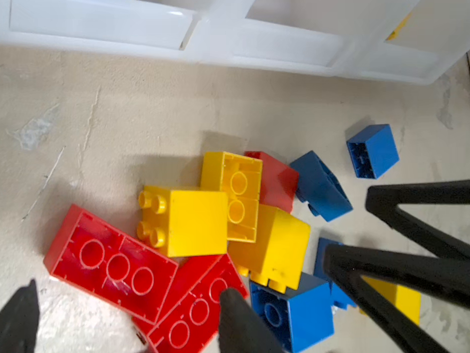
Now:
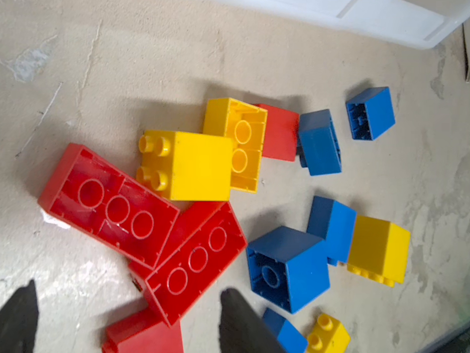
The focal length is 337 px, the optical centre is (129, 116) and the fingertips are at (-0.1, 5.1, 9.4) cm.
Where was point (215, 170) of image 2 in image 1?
[211, 224]
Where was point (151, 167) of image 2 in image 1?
[150, 222]
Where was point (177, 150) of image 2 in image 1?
[173, 208]
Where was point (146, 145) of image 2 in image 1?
[145, 201]
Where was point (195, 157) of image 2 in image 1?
[190, 213]
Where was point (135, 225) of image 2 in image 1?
[135, 282]
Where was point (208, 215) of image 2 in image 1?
[207, 268]
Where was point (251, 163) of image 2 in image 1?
[248, 212]
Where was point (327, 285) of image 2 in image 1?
[335, 327]
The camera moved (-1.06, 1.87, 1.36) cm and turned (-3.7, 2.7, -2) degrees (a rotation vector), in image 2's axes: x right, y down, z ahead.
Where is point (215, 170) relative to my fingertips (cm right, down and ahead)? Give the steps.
Same point in image 1: (211, 224)
Lens distortion: small, but non-square pixels can throw off triangulation
Estimated depth ≈ 18.0 cm
Right of the camera ≈ 4.6 cm
Down from the camera ≈ 2.7 cm
From the fingertips = (right, down, depth) - fingertips = (4.6, 2.7, 18.0) - (-0.1, 5.1, 9.4) = (4.7, -2.4, 8.6) cm
Between the fingers? no
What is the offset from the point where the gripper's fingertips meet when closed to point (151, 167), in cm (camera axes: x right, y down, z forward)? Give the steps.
Same point in image 1: (150, 222)
Lens distortion: small, but non-square pixels can throw off triangulation
Estimated depth ≈ 18.4 cm
Right of the camera ≈ 1.2 cm
Down from the camera ≈ 2.6 cm
From the fingertips = (right, down, depth) - fingertips = (1.2, 2.6, 18.4) - (-0.1, 5.1, 9.4) = (1.3, -2.5, 9.0) cm
Between the fingers? no
